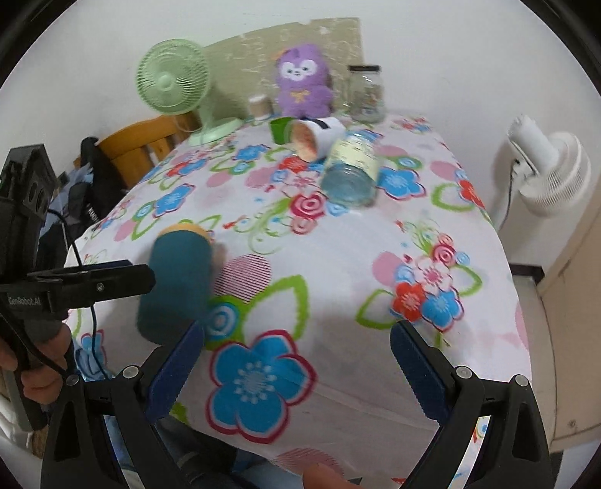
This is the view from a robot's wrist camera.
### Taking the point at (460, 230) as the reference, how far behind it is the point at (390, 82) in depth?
0.279m.

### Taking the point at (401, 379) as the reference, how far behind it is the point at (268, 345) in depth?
0.036m.

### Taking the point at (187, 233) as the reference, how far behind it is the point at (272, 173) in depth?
0.158m.

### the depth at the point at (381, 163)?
0.343m.

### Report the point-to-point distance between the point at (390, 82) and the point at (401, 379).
0.678m.

